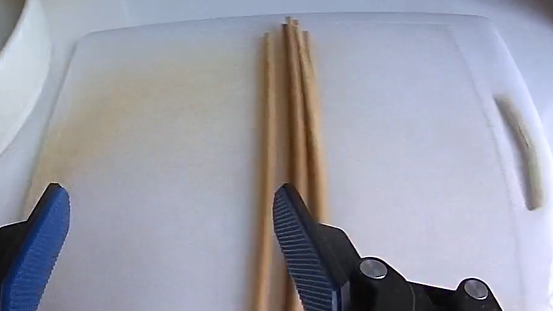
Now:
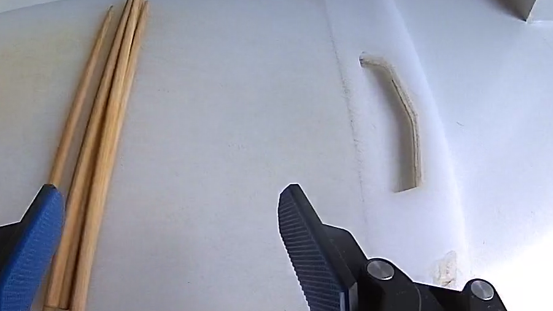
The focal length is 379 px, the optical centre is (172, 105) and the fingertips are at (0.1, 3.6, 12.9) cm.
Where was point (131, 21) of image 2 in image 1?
[302, 53]
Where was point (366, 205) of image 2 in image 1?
[515, 225]
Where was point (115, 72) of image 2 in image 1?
[305, 109]
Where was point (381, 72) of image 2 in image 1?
[504, 108]
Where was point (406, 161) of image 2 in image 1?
[528, 185]
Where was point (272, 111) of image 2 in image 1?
[443, 147]
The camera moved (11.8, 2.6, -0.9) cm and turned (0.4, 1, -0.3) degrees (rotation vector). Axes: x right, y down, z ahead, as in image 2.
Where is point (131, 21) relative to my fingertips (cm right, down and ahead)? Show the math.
Match in image 1: (302, 53)
Lens distortion: small
With the camera's turn undone = (302, 53) rotated by (-0.4, -1, 0.3) degrees = (295, 57)
Disparity in x = 295 − 131 = 164 px
Pixels from centre = 295 − 172 = 123 px
Depth = (focal length × move right − pixels from centre × move ahead) / disparity = (379 × 11.8 − 123 × (-0.9)) / 164 = (4472.2 − (-110.7)) / 164 = 4582.9 / 164 = 27.9 cm
Right of the camera = (x − centre x) × depth / focal length = (131 − 172) × 27.9 / 379 = -3.0 cm
Down from the camera = (y − centre y) × depth / focal length = (21 − 105) × 27.9 / 379 = -6.2 cm
From the fingertips = (right, down, depth) − fingertips = (-3.0, -6.2, 27.9) − (0.1, 3.6, 12.9) = (-3.1, -9.8, 15.0) cm
Would closing now pinch that exact spot? no
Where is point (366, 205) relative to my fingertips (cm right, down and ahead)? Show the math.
Match in image 1: (515, 225)
Lens distortion: too large to triangulate
Estimated depth ≈ 17.1 cm
Right of the camera ≈ 9.9 cm
Down from the camera ≈ 5.1 cm
From the fingertips = (right, down, depth) − fingertips = (9.9, 5.1, 17.1) − (0.1, 3.6, 12.9) = (9.8, 1.5, 4.2) cm
Would closing now pinch that exact spot? no
